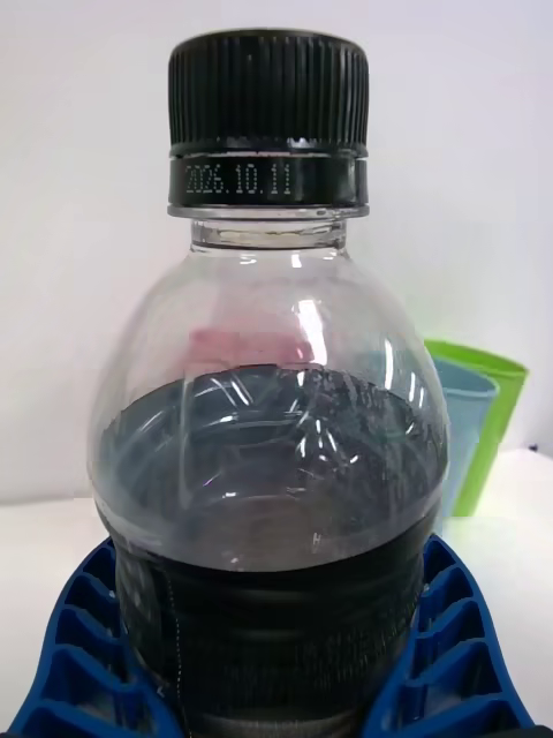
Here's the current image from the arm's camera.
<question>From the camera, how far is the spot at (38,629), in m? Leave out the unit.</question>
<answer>0.355</answer>
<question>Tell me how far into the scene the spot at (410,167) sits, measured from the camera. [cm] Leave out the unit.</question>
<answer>58.4</answer>
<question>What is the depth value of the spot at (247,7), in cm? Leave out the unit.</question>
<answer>43.8</answer>
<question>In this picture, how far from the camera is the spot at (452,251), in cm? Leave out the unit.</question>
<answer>66.8</answer>
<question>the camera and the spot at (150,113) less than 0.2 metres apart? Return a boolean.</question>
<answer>false</answer>
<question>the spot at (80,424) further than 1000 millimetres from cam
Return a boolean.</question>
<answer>false</answer>
